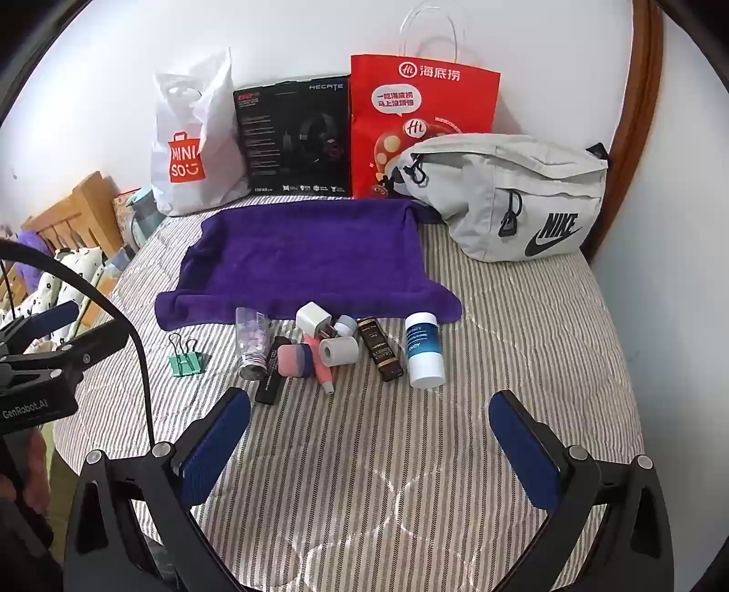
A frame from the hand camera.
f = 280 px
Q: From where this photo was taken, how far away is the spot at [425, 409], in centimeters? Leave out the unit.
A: 26.7
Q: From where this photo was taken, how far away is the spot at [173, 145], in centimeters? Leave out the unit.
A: 35.4
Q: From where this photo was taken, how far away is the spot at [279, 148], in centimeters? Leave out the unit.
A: 43.2
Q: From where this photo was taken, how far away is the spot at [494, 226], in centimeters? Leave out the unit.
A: 34.3
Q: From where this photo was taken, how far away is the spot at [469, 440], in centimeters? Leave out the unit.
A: 24.5
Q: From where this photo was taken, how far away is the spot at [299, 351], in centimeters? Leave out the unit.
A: 28.3
